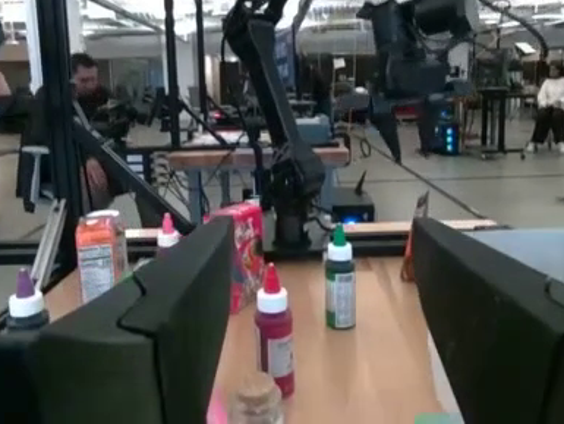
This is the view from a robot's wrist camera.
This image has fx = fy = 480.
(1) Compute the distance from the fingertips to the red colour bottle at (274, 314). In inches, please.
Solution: roughly 12.9 inches
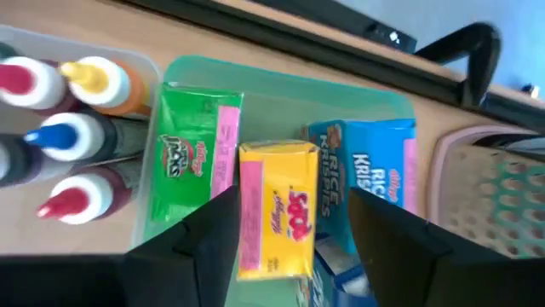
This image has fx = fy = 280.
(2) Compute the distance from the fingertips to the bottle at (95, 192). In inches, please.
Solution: roughly 4.7 inches
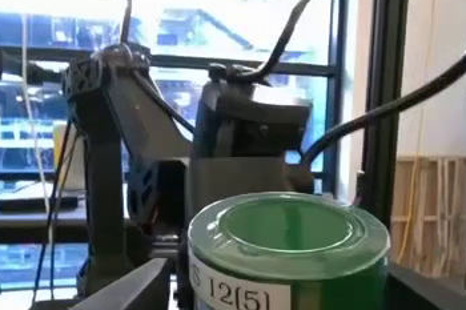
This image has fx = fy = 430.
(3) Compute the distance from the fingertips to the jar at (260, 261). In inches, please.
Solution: roughly 0.8 inches
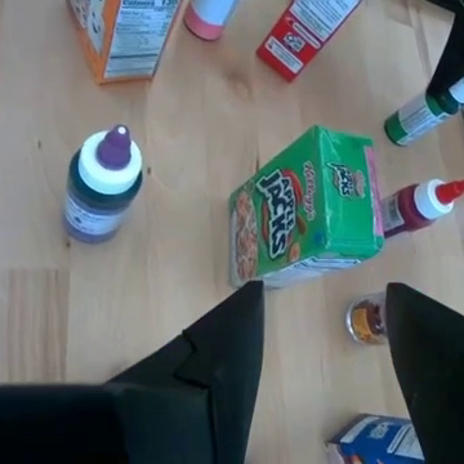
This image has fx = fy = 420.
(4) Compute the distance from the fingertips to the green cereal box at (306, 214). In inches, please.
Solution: roughly 5.0 inches
